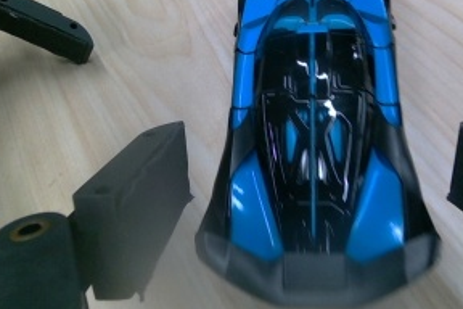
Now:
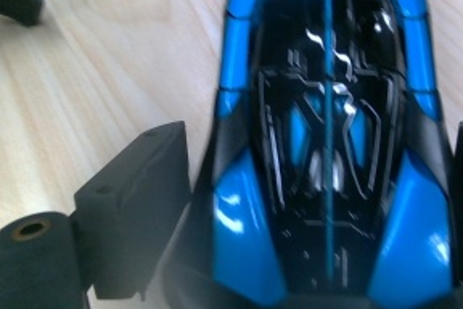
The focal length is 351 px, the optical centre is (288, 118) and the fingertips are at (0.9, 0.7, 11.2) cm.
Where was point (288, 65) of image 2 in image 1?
[283, 88]
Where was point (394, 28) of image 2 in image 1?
[364, 56]
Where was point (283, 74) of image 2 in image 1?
[280, 95]
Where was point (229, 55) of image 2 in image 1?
[239, 81]
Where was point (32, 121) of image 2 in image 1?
[86, 139]
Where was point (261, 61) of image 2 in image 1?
[263, 86]
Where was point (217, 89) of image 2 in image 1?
[231, 108]
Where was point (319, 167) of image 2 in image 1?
[307, 163]
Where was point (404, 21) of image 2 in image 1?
[374, 50]
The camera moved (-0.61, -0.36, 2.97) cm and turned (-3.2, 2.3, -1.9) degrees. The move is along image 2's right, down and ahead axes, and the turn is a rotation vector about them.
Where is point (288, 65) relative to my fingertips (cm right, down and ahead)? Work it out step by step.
Match in image 1: (283, 88)
Lens distortion: small
Corrected for the turn = (283, 88) rotated by (3.2, -2.3, 1.9) degrees = (270, 68)
Disparity in x = 270 - 288 = -18 px
Pixels from centre = 270 - 288 = -18 px
Depth = (focal length × move right - pixels from centre × move ahead) / disparity = (351 × (-0.61) - (-18) × 2.97) / (-18) = (-214.11 - (-53.46)) / (-18) = -160.65 / (-18) = 8.9 cm
Right of the camera = (x - centre x) × depth / focal length = (288 - 288) × 8.9 / 351 = 0.0 cm
Down from the camera = (y - centre y) × depth / focal length = (65 - 118) × 8.9 / 351 = -1.3 cm
From the fingertips = (right, down, depth) - fingertips = (0.0, -1.3, 8.9) - (0.9, 0.7, 11.2) = (-0.9, -2.0, -2.3) cm
If I closed now, would that point be between the fingertips? no
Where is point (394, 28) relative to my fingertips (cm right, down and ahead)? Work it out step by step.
Match in image 1: (364, 56)
Lens distortion: small
Corrected for the turn = (364, 56) rotated by (3.2, -2.3, 1.9) degrees = (352, 38)
Disparity in x = 352 - 394 = -42 px
Pixels from centre = 352 - 288 = 64 px
Depth = (focal length × move right - pixels from centre × move ahead) / disparity = (351 × (-0.61) - 64 × 2.97) / (-42) = (-214.11 - 190.08) / (-42) = -404.19 / (-42) = 9.6 cm
Right of the camera = (x - centre x) × depth / focal length = (394 - 288) × 9.6 / 351 = 2.9 cm
Down from the camera = (y - centre y) × depth / focal length = (28 - 118) × 9.6 / 351 = -2.5 cm
From the fingertips = (right, down, depth) - fingertips = (2.9, -2.5, 9.6) - (0.9, 0.7, 11.2) = (2.0, -3.2, -1.6) cm
If I closed now, would that point be between the fingertips? no
